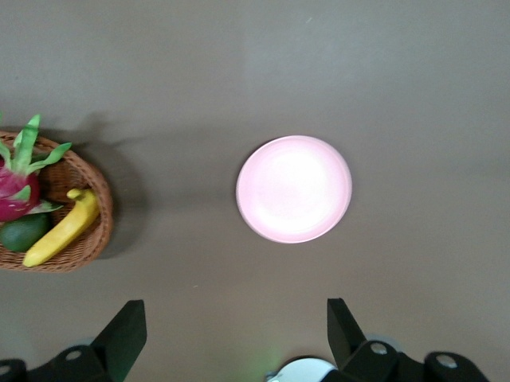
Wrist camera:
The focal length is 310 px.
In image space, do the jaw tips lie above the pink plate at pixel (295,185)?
No.

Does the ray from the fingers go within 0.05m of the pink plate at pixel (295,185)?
No.

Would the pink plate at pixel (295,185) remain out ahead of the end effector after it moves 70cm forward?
No.

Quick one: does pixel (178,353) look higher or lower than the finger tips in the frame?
Lower.

